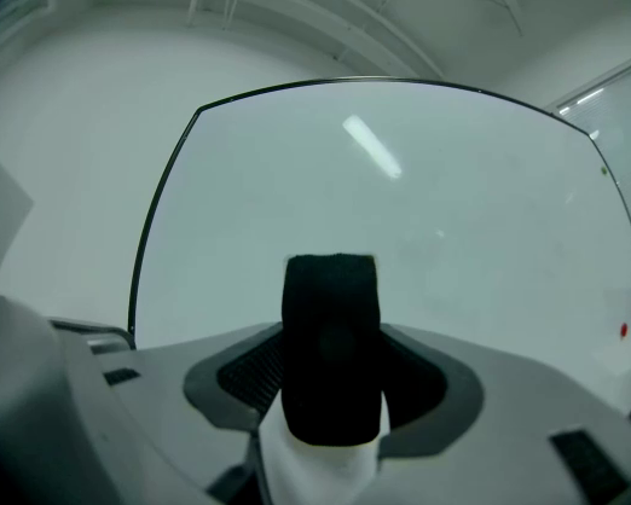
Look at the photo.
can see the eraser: yes
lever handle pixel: no lever handle in view
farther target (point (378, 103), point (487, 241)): point (378, 103)
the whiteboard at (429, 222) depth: 172 mm
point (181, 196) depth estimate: 243 mm
